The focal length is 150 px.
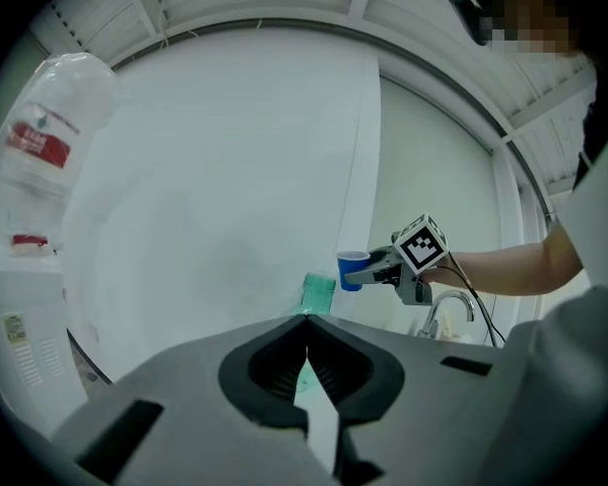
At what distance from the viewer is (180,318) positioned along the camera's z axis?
0.37 m

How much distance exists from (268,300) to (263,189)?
31.3 centimetres

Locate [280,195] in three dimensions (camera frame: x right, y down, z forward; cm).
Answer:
(-6.7, -13.6, 42.2)

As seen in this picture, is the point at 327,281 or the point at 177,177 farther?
the point at 177,177

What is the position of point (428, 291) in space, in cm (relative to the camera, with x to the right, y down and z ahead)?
(24.5, 9.7, 24.5)

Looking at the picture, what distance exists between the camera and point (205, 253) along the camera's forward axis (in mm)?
391

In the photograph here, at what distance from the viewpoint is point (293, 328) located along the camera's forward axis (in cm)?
8.8

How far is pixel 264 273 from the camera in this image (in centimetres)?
39.9

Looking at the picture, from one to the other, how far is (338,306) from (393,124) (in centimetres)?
103.8

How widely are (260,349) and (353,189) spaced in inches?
18.41

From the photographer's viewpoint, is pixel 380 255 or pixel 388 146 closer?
pixel 380 255

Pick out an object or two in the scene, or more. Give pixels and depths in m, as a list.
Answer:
- cup (350, 267): 0.306 m
- jar (320, 291): 0.274 m

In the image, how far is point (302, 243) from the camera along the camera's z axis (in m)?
0.41

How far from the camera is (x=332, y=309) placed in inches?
15.82

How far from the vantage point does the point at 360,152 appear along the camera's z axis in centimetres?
45.6

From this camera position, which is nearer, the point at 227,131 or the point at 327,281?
the point at 327,281

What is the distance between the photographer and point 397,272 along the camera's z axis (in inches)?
9.62

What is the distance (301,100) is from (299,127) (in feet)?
0.51
